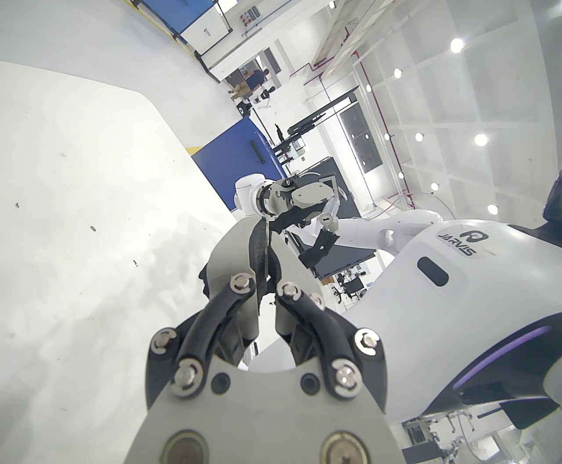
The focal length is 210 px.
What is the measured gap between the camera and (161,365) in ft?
0.21

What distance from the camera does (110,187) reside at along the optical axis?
37.7 centimetres

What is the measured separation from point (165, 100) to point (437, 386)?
9.966 ft

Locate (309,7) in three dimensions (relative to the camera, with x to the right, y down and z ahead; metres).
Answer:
(0.880, -4.912, 4.185)

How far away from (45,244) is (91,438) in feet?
0.73

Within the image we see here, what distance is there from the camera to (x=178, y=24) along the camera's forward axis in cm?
359.7

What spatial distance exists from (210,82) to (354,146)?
4536 mm

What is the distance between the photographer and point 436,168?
17.661ft

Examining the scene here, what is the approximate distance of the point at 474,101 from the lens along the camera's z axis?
12.115 ft

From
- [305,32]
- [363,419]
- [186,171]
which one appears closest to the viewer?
[363,419]

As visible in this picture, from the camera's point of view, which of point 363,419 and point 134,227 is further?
point 134,227

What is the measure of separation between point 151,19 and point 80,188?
4840 millimetres

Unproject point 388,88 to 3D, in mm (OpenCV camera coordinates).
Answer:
(3271, -3983, 5465)

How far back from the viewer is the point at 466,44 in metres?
3.25

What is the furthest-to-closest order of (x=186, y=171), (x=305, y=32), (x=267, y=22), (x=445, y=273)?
(x=305, y=32) > (x=267, y=22) > (x=186, y=171) > (x=445, y=273)

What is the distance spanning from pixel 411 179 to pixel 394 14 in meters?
4.21

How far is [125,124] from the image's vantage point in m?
0.50

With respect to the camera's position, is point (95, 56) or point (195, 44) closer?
point (95, 56)

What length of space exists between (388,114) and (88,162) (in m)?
7.69

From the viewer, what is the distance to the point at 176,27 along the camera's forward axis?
364.2 centimetres

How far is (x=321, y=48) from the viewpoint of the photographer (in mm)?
5809

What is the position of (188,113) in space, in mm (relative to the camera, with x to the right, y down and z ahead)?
(-1073, -1634, 2756)

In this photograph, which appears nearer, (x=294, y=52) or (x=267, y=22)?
(x=267, y=22)
